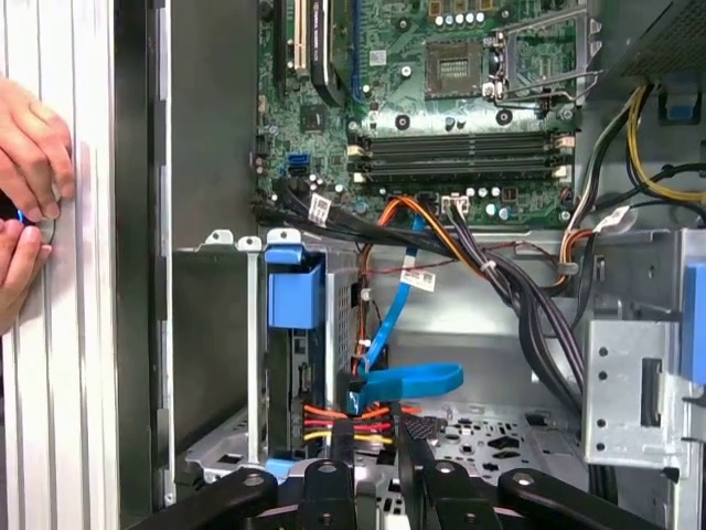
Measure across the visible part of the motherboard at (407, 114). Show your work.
Real size ≈ 24.8 cm
Endpoints: (257, 114), (579, 114)
Size in pixels = 579 − 257 = 322 px
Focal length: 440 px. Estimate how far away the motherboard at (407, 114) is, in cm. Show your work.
Distance from the camera = focal length × real size ÷ size in pixels = 440 × 24.8 ÷ 322 = 33.9 cm
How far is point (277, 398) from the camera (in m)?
0.222
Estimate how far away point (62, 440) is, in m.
0.438
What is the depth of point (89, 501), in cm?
43.6
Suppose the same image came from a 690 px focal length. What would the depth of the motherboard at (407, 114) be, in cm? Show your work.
Distance from the camera = focal length × real size ÷ size in pixels = 690 × 24.8 ÷ 322 = 53.1 cm
